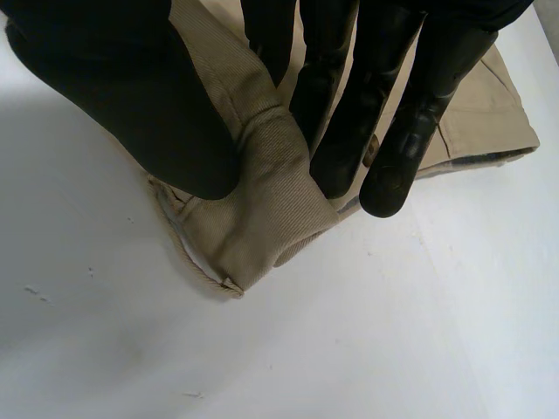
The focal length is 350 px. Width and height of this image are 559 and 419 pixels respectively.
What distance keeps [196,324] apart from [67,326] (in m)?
0.047

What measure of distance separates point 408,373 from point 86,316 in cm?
16.7

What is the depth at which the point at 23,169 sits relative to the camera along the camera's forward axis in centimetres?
12.9

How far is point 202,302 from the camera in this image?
0.481 feet

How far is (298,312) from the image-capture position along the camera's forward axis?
6.52 inches

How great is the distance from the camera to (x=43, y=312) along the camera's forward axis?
4.84 inches

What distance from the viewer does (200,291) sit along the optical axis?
0.484ft

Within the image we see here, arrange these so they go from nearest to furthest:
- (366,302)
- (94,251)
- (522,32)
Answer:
(94,251) → (366,302) → (522,32)

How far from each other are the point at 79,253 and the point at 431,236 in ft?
0.655

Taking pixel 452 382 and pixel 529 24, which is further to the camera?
pixel 529 24

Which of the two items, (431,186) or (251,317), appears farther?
(431,186)

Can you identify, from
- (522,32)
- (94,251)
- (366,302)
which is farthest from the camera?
(522,32)

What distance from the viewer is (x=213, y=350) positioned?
0.475ft

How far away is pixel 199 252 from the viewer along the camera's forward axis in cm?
14.9

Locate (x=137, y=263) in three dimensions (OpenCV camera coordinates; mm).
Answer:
(-56, 23, 139)

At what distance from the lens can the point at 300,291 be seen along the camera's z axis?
168 mm

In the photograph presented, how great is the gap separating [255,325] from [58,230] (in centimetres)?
8.9

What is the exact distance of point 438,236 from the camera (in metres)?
0.229

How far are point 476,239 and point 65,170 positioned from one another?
26.1cm

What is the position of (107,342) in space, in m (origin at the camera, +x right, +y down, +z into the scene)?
(-0.064, 0.052, 0.130)

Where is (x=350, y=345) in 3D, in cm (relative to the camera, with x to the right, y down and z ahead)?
(3.8, 7.1, 17.6)

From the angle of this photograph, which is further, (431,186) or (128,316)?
(431,186)

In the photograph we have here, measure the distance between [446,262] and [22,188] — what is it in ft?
0.773
